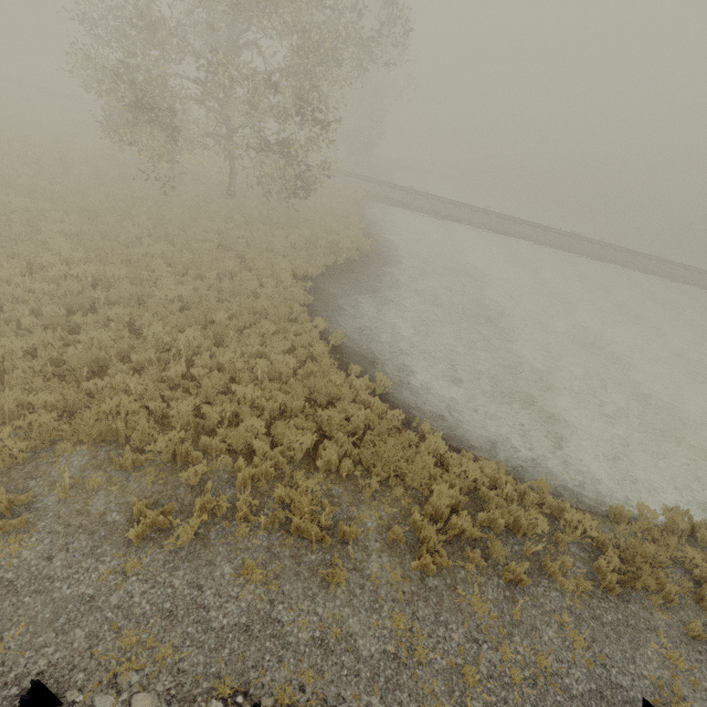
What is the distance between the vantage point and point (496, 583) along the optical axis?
5848 mm

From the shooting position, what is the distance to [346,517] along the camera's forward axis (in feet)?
20.2

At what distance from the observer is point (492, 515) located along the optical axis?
6535mm

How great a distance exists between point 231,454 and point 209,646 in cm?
298

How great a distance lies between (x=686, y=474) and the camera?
10250mm

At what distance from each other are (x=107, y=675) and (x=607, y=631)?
7072 mm

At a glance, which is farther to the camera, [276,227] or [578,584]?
[276,227]

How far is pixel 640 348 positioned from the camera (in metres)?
17.4

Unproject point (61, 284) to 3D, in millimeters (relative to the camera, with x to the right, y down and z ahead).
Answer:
(-7575, -1790, 9164)

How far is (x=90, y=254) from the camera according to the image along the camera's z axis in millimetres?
10844

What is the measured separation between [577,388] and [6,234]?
1898 cm

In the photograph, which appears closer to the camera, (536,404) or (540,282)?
(536,404)

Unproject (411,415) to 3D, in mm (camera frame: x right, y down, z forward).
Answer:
(1477, 1589, 9000)

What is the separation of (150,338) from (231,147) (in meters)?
11.8

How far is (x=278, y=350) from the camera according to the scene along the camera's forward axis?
9.27 m

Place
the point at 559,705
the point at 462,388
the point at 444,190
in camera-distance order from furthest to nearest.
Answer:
1. the point at 444,190
2. the point at 462,388
3. the point at 559,705

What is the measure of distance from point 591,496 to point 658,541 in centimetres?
140

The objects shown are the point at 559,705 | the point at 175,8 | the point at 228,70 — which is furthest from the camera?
the point at 175,8

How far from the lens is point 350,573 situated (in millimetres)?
5441

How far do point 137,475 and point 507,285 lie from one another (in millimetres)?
19695

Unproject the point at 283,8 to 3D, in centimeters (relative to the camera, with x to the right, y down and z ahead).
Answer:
(-226, -1115, 1141)

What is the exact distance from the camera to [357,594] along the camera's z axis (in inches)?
206

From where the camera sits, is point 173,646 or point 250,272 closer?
point 173,646
